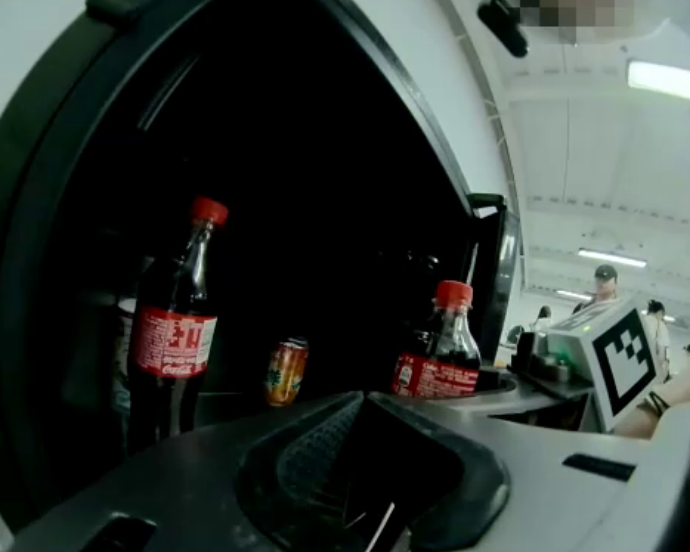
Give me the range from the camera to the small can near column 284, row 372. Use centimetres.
Approx. 33 cm
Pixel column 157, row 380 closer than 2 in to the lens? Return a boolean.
False
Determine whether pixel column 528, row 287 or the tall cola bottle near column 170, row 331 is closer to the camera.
The tall cola bottle near column 170, row 331
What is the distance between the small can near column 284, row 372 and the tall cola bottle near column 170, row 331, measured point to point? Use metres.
Approx. 0.24 m
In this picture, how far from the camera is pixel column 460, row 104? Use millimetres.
Approx. 1095 mm
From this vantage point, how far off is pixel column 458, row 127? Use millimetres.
Approx. 1121 mm
